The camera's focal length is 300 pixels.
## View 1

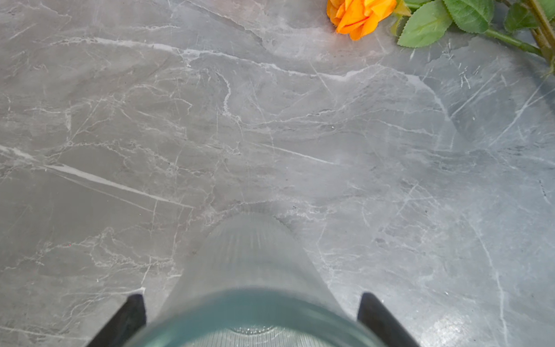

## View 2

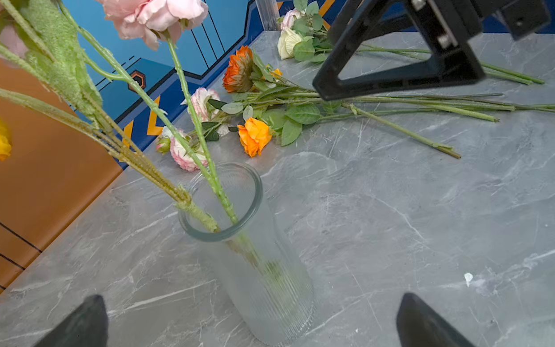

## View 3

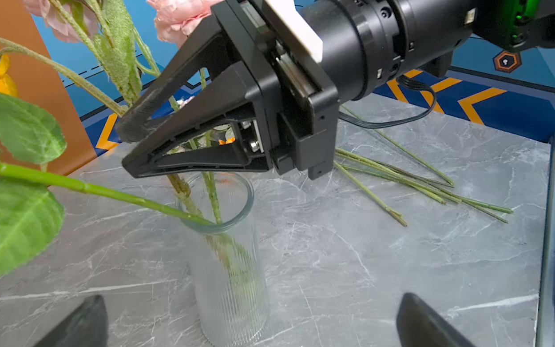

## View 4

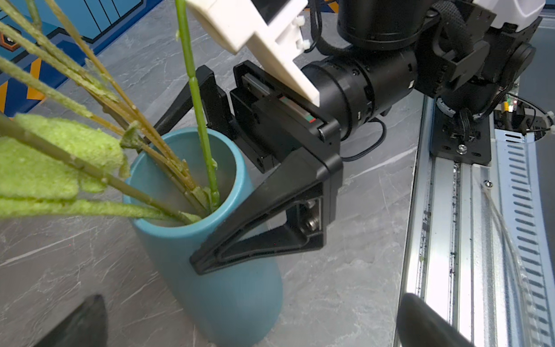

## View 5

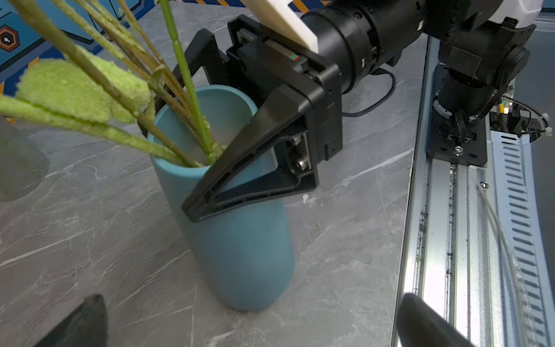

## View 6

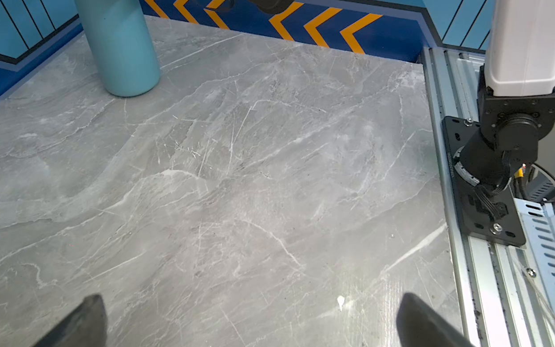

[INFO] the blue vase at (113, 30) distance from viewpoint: 400 millimeters
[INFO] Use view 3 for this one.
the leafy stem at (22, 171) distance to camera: 117 millimeters
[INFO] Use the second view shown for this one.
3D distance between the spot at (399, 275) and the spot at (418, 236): 53 millimeters
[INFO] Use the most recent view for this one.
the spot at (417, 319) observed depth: 93 millimeters
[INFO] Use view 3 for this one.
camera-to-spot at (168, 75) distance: 151 millimeters
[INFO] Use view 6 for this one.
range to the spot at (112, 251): 342 millimeters
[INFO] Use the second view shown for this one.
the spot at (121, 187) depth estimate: 575 millimeters
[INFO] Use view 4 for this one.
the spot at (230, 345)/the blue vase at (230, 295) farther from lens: the spot at (230, 345)
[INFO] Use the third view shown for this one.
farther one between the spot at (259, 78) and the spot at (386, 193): the spot at (386, 193)
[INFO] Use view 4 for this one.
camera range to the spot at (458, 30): 229 millimeters
